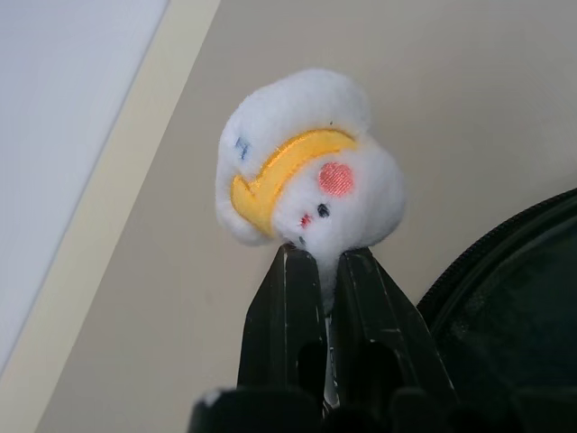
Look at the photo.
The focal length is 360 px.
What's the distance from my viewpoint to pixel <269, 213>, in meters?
It's 0.094m away.
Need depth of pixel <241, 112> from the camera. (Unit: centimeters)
Somewhere near 10.0cm.
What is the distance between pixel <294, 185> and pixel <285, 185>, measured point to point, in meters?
0.003m or so.
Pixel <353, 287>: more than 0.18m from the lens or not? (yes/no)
No.
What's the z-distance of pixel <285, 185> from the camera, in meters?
Around 0.091m.
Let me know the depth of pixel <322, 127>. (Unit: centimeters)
It's roughly 9.5cm from the lens.
